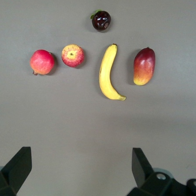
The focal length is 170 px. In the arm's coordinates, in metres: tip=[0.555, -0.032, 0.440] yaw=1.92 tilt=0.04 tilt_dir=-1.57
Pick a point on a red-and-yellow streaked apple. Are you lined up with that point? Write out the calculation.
Red-and-yellow streaked apple: pixel (73, 55)
Going straight down, the gripper lands at: (94, 100)
Gap right in the picture ≈ -0.062 m
Gap up in the picture ≈ 0.147 m
Picture right, in the arm's axes = (cos(yaw), sin(yaw)) = (cos(1.92), sin(1.92)) = (-0.342, 0.940)
Picture up, in the arm's axes = (-sin(yaw), cos(yaw)) = (-0.940, -0.342)
Move = gap right · picture right + gap up · picture up = -0.062 · (-0.342, 0.940) + 0.147 · (-0.940, -0.342) = (-0.117, -0.109) m
Target = tip + move = (0.555, -0.032) + (-0.117, -0.109) = (0.438, -0.141) m
Distance to move = √((-0.117)² + (-0.109)²) = 0.160 m
Lined up (within 0.02 m)? 0.160 ≥ 0.02, so no
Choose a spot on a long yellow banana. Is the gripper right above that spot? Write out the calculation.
Long yellow banana: pixel (107, 72)
Going straight down, the gripper lands at: (94, 100)
Gap right in the picture ≈ 0.044 m
Gap up in the picture ≈ 0.095 m
Picture right, in the arm's axes = (cos(yaw), sin(yaw)) = (cos(1.92), sin(1.92)) = (-0.342, 0.940)
Picture up, in the arm's axes = (-sin(yaw), cos(yaw)) = (-0.940, -0.342)
Move = gap right · picture right + gap up · picture up = 0.044 · (-0.342, 0.940) + 0.095 · (-0.940, -0.342) = (-0.104, 0.009) m
Target = tip + move = (0.555, -0.032) + (-0.104, 0.009) = (0.451, -0.023) m
Distance to move = √((-0.104)² + 0.009²) = 0.104 m
Lined up (within 0.02 m)? 0.104 ≥ 0.02, so no
